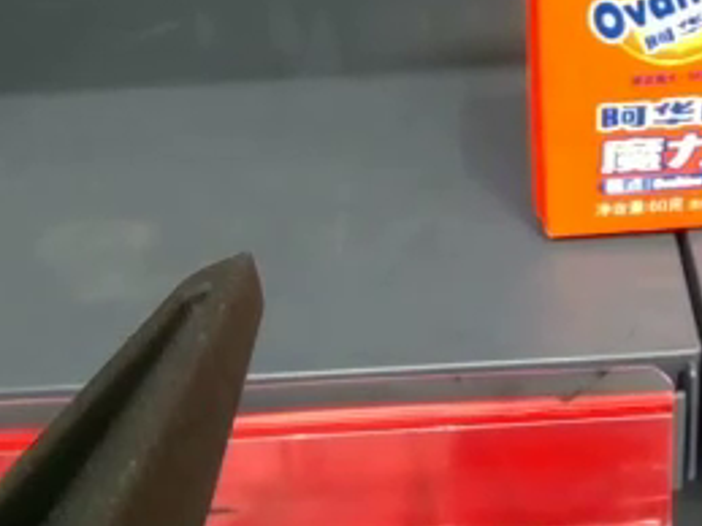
Find the distance between the red price strip at x=443, y=464 and point x=551, y=242. Roughly is fine.
7 cm
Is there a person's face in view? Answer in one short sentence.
No, there is no face in view.
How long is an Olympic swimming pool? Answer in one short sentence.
An Olympic swimming pool is 50 metres long.
How far off is point x=285, y=492 from whoever took this picture? Roughly is fine.
23 cm
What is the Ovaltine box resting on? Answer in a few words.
A shelf
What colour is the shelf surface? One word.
Grey
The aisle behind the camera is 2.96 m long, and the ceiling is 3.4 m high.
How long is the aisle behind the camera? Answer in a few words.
2.96 m
Camera-to-red price strip at x=443, y=464 range? Roughly is fine.
22 cm
